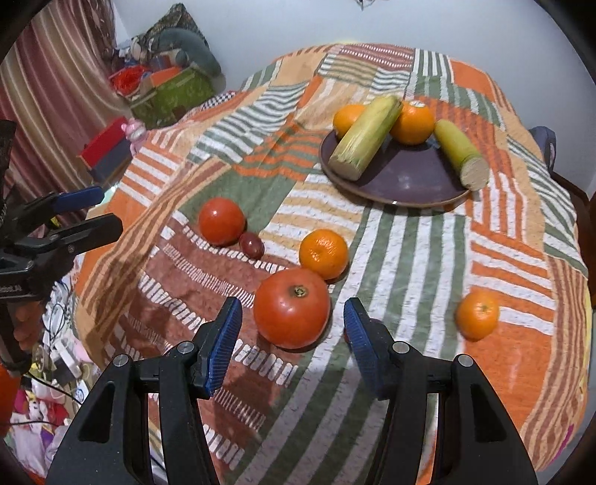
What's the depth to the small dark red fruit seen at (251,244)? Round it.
It's about 19 cm away.
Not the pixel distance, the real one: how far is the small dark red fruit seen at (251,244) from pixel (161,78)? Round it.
About 146 cm.
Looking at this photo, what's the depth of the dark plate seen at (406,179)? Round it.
21 cm, roughly.
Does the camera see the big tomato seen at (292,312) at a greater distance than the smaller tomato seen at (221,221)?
No
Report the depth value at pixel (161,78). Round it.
That's 93 cm.
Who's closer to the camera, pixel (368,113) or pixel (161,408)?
Pixel (161,408) is closest.
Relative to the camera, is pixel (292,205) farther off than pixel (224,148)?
No
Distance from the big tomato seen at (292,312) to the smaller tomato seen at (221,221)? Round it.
Roughly 12 cm in a straight line.
